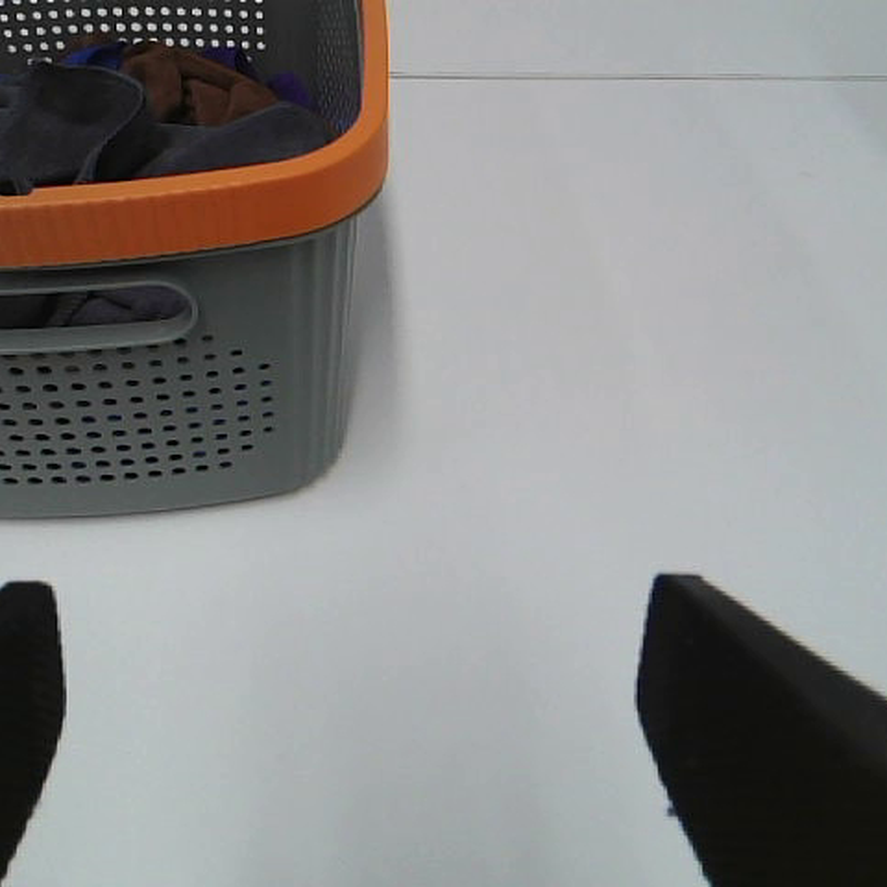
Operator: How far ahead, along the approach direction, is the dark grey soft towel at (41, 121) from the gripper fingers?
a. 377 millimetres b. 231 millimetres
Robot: a
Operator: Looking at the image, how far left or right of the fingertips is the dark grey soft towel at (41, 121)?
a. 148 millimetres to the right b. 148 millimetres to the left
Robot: b
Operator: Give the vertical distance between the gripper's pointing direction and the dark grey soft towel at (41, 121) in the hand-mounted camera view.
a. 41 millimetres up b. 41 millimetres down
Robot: a
